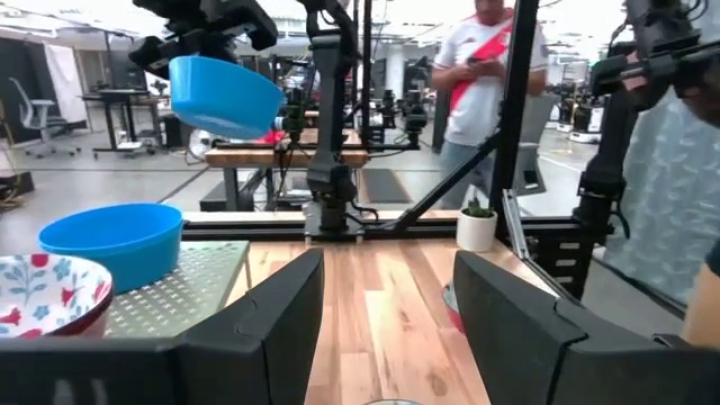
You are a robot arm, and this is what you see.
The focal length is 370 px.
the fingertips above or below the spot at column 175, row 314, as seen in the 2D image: above
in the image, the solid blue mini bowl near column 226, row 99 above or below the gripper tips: above
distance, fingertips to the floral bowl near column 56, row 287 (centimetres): 27.0
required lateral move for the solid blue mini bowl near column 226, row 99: left
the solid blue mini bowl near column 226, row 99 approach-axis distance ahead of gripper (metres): 0.254
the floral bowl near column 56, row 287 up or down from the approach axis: down
